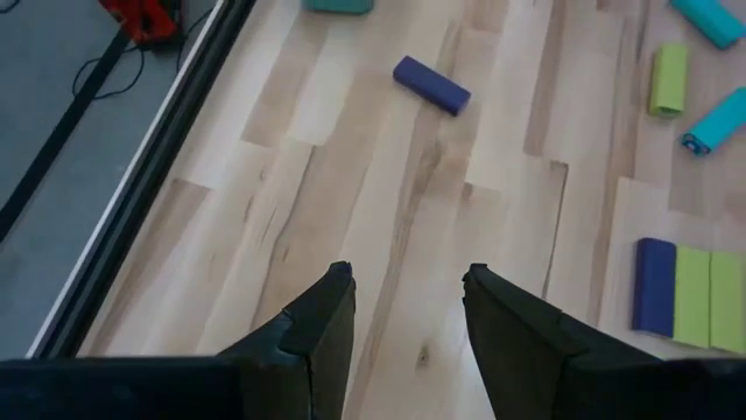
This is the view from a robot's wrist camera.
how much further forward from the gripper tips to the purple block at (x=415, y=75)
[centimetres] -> 29.1
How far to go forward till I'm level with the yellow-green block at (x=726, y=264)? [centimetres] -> 16.9
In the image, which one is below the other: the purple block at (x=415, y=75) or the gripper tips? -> the gripper tips
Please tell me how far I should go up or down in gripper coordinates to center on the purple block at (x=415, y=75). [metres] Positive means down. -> -0.057
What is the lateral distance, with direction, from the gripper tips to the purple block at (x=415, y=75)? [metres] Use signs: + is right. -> 0.027
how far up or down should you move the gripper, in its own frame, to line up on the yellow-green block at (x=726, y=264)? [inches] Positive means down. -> 3.3
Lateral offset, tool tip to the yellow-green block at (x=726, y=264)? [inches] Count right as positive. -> 10.5
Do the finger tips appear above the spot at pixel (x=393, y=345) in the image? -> yes
